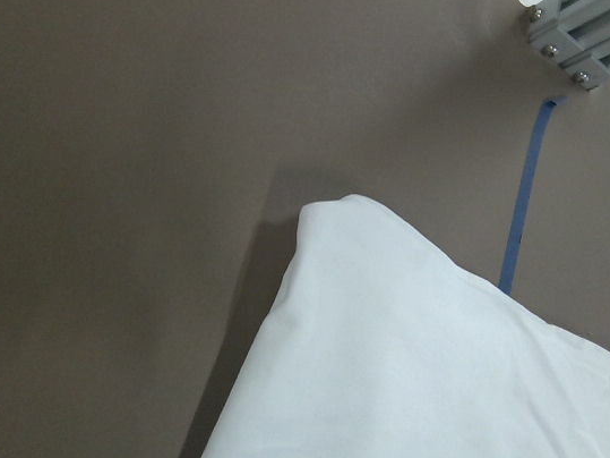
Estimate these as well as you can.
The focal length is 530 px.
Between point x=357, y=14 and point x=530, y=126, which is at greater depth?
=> point x=530, y=126
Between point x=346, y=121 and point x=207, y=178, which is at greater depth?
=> point x=346, y=121
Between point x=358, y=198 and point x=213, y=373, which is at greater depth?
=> point x=358, y=198
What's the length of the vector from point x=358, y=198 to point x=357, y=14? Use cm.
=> around 11.0 centimetres
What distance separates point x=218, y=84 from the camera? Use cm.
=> around 24.5 centimetres
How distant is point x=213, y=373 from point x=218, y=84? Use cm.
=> around 13.0 centimetres
